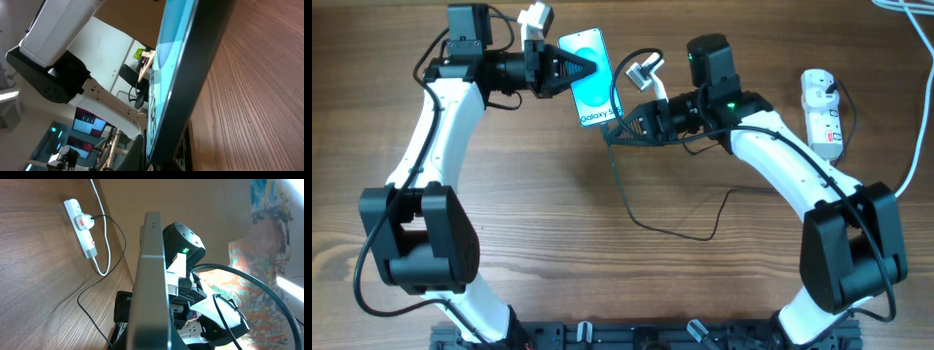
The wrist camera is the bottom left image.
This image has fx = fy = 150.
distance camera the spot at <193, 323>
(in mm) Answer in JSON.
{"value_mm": 481}
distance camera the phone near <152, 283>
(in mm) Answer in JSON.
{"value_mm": 73}
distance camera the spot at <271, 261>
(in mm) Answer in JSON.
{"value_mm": 2268}
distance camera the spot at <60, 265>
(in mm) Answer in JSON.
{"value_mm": 417}
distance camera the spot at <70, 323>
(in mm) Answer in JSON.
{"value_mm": 410}
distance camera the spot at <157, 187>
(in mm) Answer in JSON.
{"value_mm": 822}
